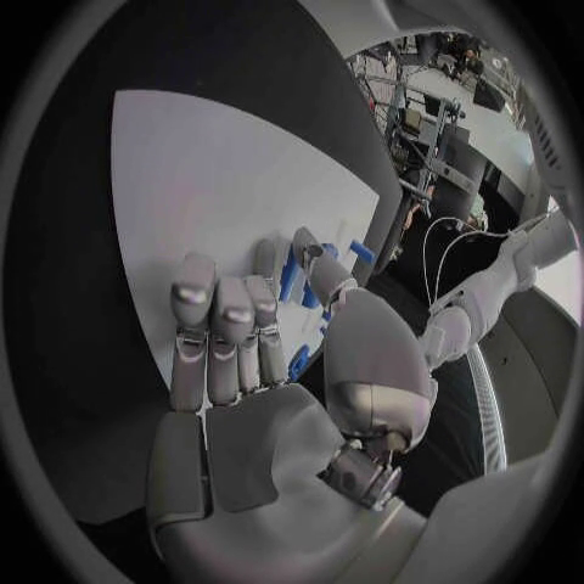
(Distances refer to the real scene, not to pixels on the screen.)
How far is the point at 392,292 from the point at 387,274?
0.607 meters

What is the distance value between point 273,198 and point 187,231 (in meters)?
0.061

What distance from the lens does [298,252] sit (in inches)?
5.17

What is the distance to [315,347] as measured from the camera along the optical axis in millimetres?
451

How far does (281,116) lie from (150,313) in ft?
0.422

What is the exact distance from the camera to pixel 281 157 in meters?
0.096

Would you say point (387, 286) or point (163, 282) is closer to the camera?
point (163, 282)

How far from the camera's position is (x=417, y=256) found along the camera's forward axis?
7.601ft

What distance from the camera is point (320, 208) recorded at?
0.153 meters

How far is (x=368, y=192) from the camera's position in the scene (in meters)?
0.224

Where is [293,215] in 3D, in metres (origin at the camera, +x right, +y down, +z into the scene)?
(0.005, -0.051, 0.132)

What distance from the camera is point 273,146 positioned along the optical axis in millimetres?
87

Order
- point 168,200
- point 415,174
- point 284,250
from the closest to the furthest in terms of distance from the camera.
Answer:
point 168,200, point 284,250, point 415,174

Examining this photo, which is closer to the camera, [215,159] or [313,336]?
[215,159]

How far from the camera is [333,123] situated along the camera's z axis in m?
0.110

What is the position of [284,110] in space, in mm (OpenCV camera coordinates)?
(-2, -92, 78)

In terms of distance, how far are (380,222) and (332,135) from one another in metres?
0.336

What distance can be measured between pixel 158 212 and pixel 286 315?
0.167 m

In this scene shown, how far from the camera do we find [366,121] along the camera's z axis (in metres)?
0.137

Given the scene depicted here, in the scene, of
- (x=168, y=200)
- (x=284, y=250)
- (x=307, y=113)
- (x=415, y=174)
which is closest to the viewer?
(x=168, y=200)

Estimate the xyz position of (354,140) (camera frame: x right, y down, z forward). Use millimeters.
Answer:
(74, -134, 142)

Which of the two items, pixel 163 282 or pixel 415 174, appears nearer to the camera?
pixel 163 282

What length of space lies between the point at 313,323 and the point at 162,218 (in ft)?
0.906
